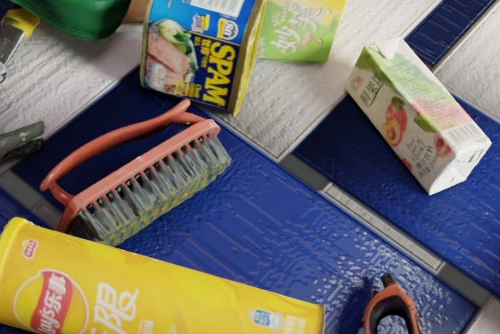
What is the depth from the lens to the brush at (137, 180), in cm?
66.7
